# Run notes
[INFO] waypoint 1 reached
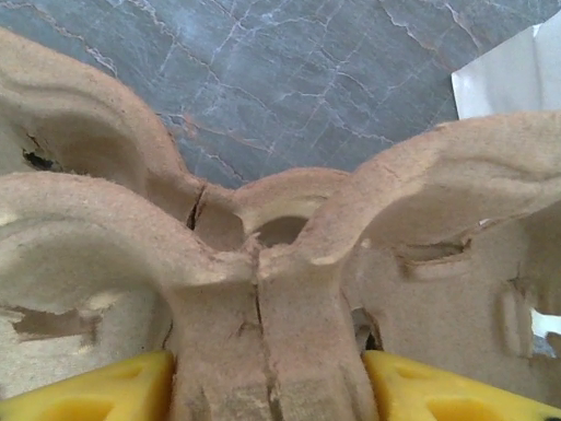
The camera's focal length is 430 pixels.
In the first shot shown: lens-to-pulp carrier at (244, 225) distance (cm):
11.5
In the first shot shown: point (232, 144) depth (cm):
17.4
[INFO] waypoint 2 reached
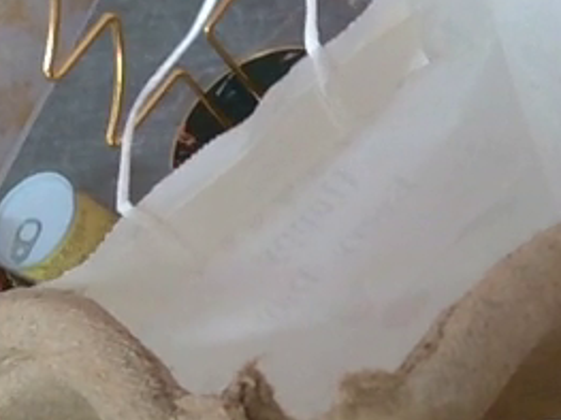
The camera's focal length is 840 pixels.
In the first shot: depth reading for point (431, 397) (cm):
7.0
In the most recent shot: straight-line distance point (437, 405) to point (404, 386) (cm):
0.3
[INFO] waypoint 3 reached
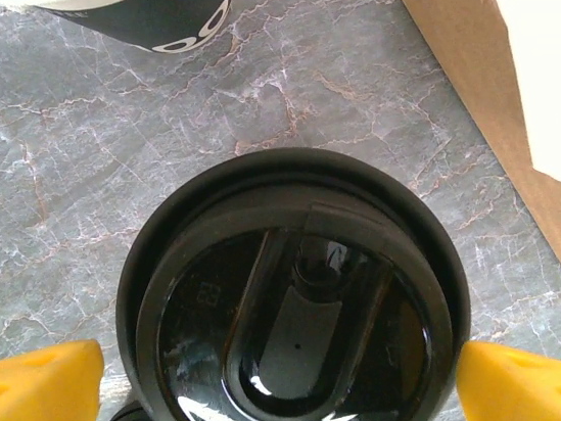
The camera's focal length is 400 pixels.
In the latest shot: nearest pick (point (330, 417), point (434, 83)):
point (330, 417)
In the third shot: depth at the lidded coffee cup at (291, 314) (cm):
9.5
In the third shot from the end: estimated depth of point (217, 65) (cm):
17.3
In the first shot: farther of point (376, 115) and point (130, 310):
point (376, 115)
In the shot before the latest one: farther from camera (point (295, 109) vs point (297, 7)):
point (297, 7)
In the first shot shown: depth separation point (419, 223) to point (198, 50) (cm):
7.5
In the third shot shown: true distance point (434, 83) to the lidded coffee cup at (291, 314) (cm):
15.3
